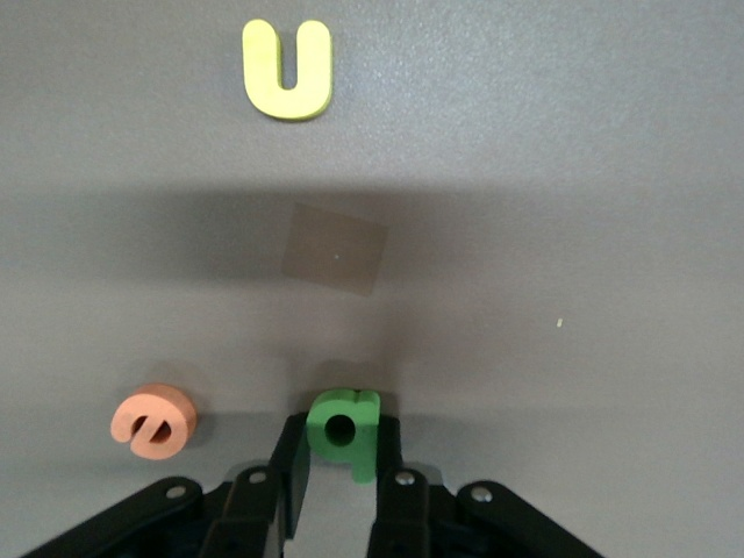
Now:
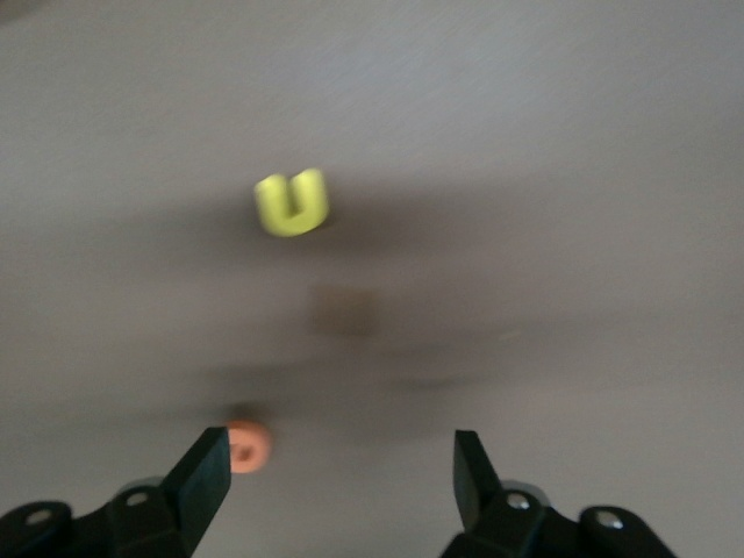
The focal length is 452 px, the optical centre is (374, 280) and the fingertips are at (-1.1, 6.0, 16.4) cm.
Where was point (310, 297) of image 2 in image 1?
[295, 218]
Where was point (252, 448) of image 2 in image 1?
[166, 425]
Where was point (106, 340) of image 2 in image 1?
out of view
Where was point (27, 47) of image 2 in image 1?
out of view
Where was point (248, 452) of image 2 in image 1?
[159, 431]
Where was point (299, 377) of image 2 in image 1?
[253, 335]
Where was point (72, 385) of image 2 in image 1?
out of view
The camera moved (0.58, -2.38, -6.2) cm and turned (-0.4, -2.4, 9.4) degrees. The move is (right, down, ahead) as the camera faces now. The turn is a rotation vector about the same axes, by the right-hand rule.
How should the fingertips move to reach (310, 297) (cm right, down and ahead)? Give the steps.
Match in image 1: (295, 218)
Lens distortion: small
Corrected for the turn = (295, 218) rotated by (0.4, 2.4, -9.4) degrees = (305, 227)
Parallax in y = 227 - 297 = -70 px
Pixels from centre = 227 - 280 = -53 px
Depth = (focal length · move down - pixels from centre · move ahead) / parallax = (452 · (-2.38) - (-53) · (-6.2)) / (-70) = (-1075.76 - 328.6) / (-70) = -1404.36 / (-70) = 20.1 cm
Right of the camera = (x - centre x) · depth / focal length = (310 - 374) · 20.1 / 452 = -2.8 cm
Down from the camera = (y - centre y) · depth / focal length = (297 - 280) · 20.1 / 452 = 0.8 cm
From the fingertips = (right, down, depth) - fingertips = (-2.8, 0.8, 20.1) - (-1.1, 6.0, 16.4) = (-1.7, -5.2, 3.7) cm
Between the fingers? no
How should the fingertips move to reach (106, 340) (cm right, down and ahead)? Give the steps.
Match in image 1: out of view, so can't triangulate
Estimated depth ≈ 20.7 cm
Right of the camera ≈ -12.5 cm
Down from the camera ≈ 2.7 cm
From the fingertips = (right, down, depth) - fingertips = (-12.5, 2.7, 20.7) - (-1.1, 6.0, 16.4) = (-11.4, -3.3, 4.3) cm
Between the fingers? no
